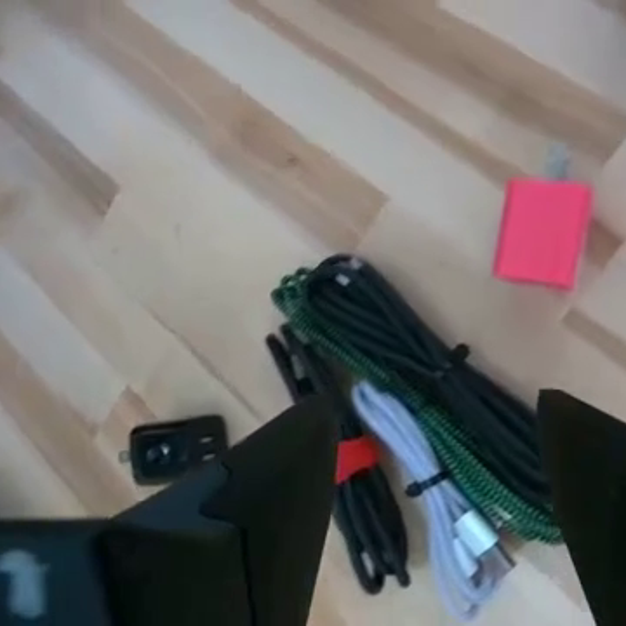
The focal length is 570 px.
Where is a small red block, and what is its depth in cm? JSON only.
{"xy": [546, 216], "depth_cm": 21.9}
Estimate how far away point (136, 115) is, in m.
0.345
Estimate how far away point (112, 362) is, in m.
0.341
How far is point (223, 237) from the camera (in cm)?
31.5
